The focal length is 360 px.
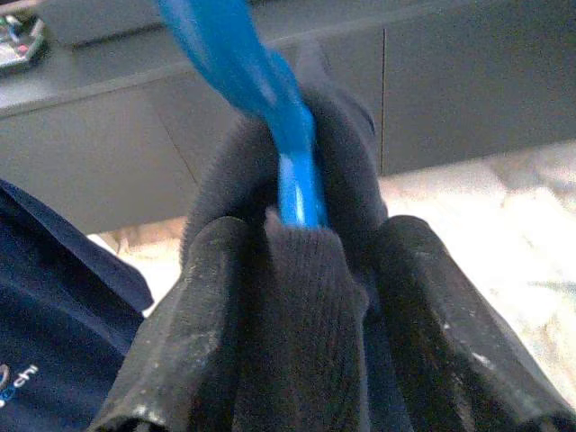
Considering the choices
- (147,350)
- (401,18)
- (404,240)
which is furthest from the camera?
(401,18)

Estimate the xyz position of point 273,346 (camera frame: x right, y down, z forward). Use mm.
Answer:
(-3, 28, 80)

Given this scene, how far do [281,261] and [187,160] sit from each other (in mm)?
612

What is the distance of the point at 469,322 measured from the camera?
5.8 centimetres

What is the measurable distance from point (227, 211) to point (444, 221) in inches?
33.33

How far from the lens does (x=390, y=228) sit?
0.088m

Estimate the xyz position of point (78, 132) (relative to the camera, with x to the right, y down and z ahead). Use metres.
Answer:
(-0.335, -0.138, 0.575)

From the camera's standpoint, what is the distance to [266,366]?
0.268 ft

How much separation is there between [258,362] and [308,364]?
21mm

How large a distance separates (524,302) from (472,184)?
309 millimetres

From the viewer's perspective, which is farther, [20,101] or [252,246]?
[20,101]

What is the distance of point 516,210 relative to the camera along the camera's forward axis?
2.735ft

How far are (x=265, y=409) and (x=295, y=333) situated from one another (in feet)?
0.097

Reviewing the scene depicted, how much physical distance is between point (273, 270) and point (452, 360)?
37mm

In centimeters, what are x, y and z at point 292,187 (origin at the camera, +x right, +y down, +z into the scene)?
(0.1, -0.7, 8.3)

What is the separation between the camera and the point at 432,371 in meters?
0.061

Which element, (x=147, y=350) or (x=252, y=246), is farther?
(x=252, y=246)

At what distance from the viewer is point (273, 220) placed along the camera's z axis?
8.0 cm

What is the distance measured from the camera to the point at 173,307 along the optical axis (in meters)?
0.062

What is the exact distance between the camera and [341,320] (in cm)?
6.7

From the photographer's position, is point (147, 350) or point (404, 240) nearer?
point (147, 350)

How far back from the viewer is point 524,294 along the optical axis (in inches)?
28.73

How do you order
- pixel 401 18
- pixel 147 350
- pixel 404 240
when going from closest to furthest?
pixel 147 350
pixel 404 240
pixel 401 18
